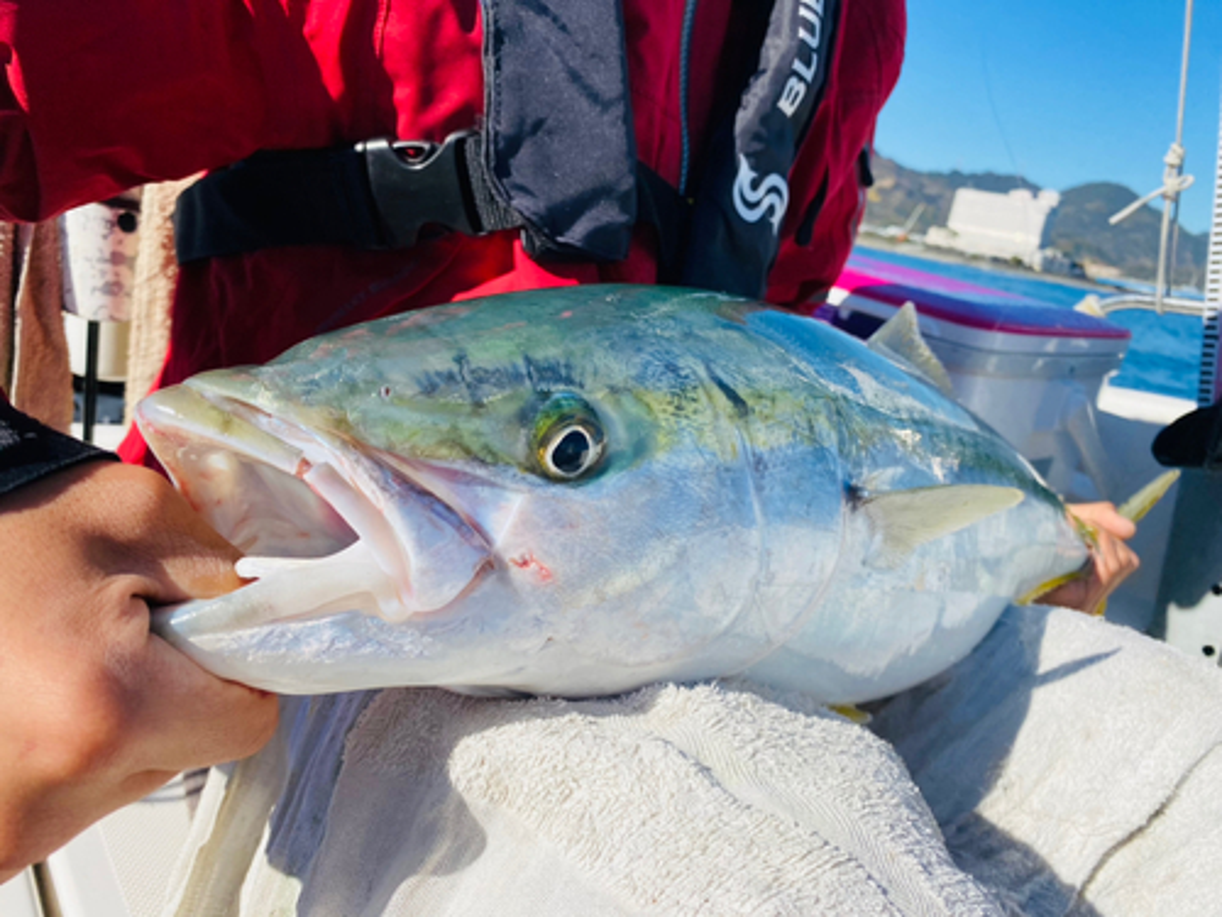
Prompt: Please report the distance between the lens and the belt buckle at x=419, y=187. I need it in centimetres. A rough figure will do.
Response: 65cm

Prompt: how far between the black belt at x=375, y=199 and the belt buckle at x=419, y=187
I need it in centimetres. A rough figure will do.
Response: 3cm

Prompt: whats closer to the camera the black belt at x=375, y=199 or pixel x=199, y=311
Response: The black belt at x=375, y=199

Prompt: Pick the nearer of pixel x=717, y=441 and pixel x=72, y=504.
Response: Pixel x=72, y=504

Prompt: Can you estimate how far pixel x=72, y=504 is from pixel x=717, y=441? I need it in centimetres. A rough figure will do.
Response: 28cm

Prompt: What's the distance from my viewpoint to pixel x=529, y=615? I need it in centimetres. A rough figure will do.
Response: 48cm

Prompt: Estimate, in the real 3D scene, the distance from pixel x=199, y=311 to pixel x=529, y=615. I need it in centimetres. A rough figure will do.
Response: 43cm

